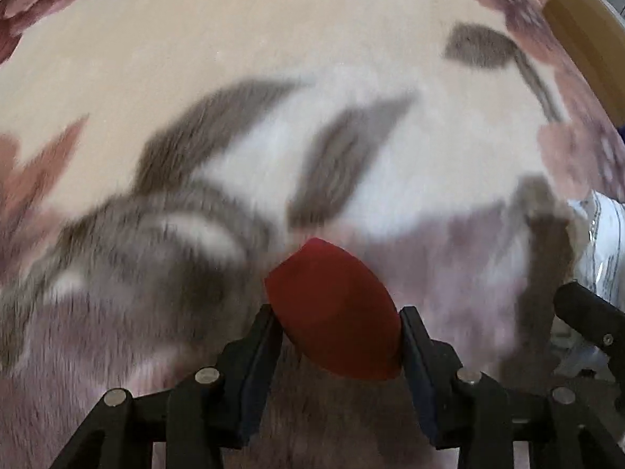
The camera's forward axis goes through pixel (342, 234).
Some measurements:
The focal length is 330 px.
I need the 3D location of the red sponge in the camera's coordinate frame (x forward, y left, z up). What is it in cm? (10.4, 0.5, -2.2)
